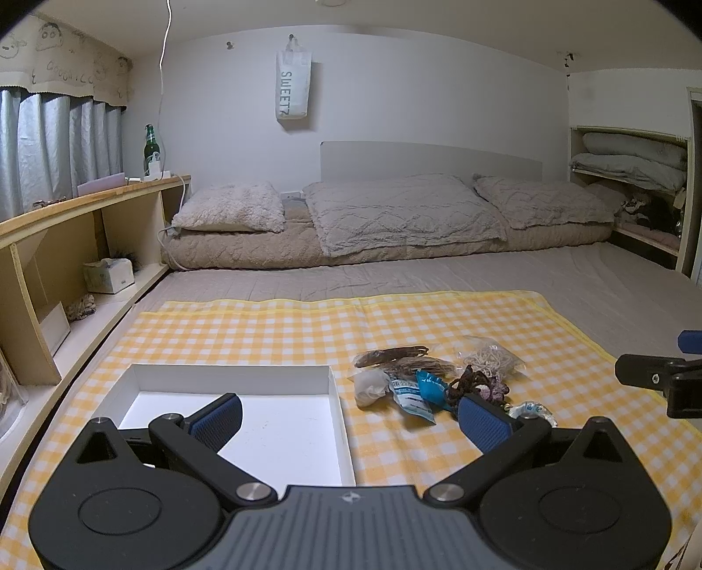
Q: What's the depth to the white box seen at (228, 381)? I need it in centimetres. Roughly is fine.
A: 45
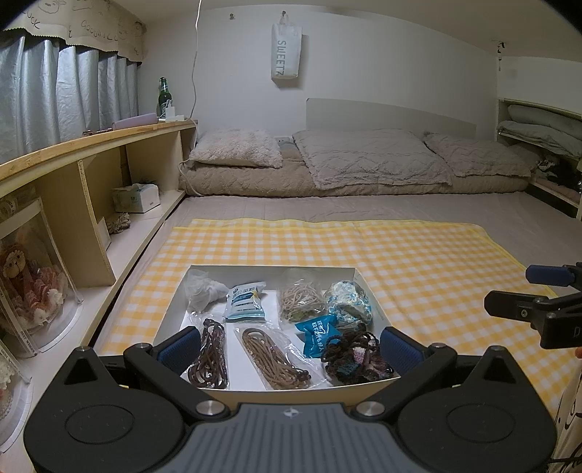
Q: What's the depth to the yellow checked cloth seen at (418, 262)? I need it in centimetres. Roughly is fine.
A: 62
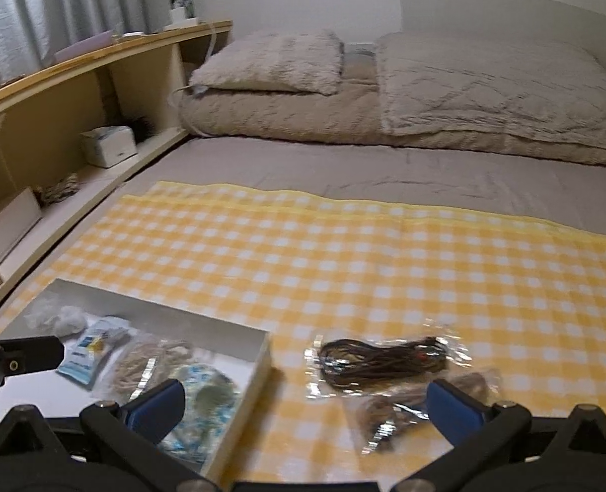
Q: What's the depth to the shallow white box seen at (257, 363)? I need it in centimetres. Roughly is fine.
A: 31
